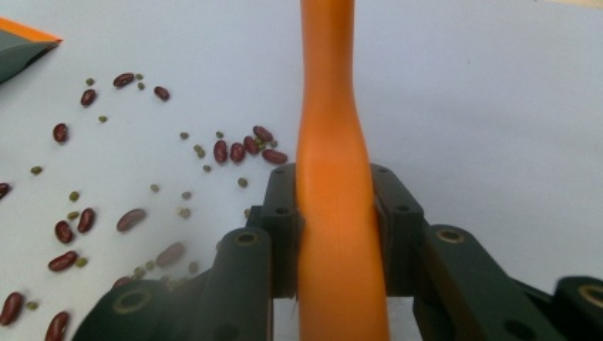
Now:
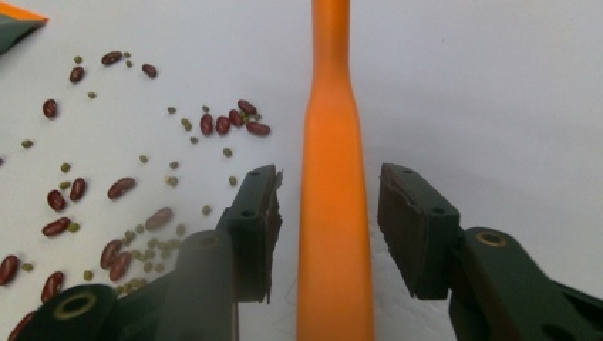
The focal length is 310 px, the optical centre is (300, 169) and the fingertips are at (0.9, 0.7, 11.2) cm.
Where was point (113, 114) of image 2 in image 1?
[124, 139]
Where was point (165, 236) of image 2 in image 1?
[177, 274]
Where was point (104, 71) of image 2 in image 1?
[116, 94]
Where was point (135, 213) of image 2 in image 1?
[146, 248]
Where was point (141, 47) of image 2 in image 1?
[153, 69]
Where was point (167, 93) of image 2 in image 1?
[179, 117]
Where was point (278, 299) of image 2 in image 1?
out of view
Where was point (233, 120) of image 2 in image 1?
[249, 147]
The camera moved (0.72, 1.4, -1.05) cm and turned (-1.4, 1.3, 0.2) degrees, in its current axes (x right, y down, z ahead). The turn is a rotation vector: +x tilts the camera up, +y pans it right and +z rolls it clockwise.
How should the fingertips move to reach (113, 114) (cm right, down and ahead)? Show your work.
Match in image 1: (124, 139)
Lens distortion: small
Without the rotation = (124, 139) rotated by (1.4, -1.3, -0.2) degrees = (114, 132)
Disparity in y = 132 - 114 = 18 px
Pixels from centre = 132 - 169 = -37 px
Depth = (focal length · move down - pixels from centre · move ahead) / disparity = (310 · 1.4 - (-37) · (-1.05)) / 18 = (434 - 38.85) / 18 = 395.15 / 18 = 22.0 cm
Right of the camera ≈ -13.5 cm
Down from the camera ≈ -4.0 cm
From the fingertips = (right, down, depth) - fingertips = (-13.5, -4.0, 22.0) - (0.9, 0.7, 11.2) = (-14.4, -4.7, 10.8) cm
Would closing now pinch that exact spot? no
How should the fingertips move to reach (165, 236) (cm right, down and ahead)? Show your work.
Match in image 1: (177, 274)
Lens distortion: small
Without the rotation = (177, 274) rotated by (1.4, -1.3, -0.2) degrees = (170, 267)
Disparity in y = 267 - 236 = 31 px
Pixels from centre = 267 - 169 = 98 px
Depth = (focal length · move down - pixels from centre · move ahead) / disparity = (310 · 1.4 - 98 · (-1.05)) / 31 = (434 - (-102.9)) / 31 = 536.9 / 31 = 17.3 cm
Right of the camera = (x - centre x) · depth / focal length = (165 - 300) · 17.3 / 310 = -7.5 cm
Down from the camera = (y - centre y) · depth / focal length = (236 - 169) · 17.3 / 310 = 3.7 cm
From the fingertips = (right, down, depth) - fingertips = (-7.5, 3.7, 17.3) - (0.9, 0.7, 11.2) = (-8.4, 3.0, 6.1) cm
Would closing now pinch that exact spot? no
